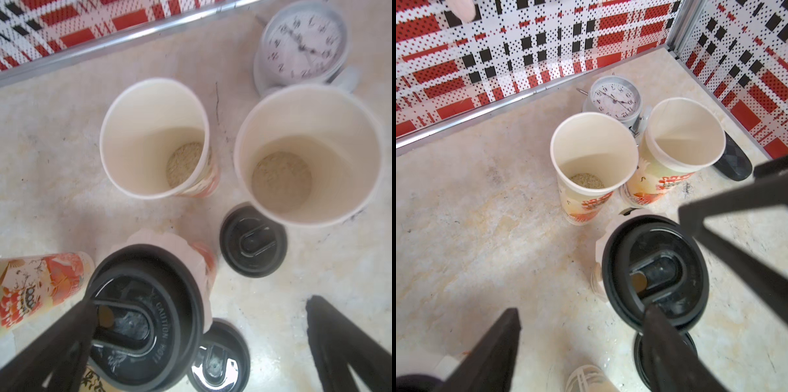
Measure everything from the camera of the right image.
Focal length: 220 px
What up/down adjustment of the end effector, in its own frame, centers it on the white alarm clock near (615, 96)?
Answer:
Looks like 52 millimeters up.
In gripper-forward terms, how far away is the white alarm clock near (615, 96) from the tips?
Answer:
Around 394 millimeters to go.
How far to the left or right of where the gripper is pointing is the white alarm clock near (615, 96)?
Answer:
Something like 70 millimeters right.
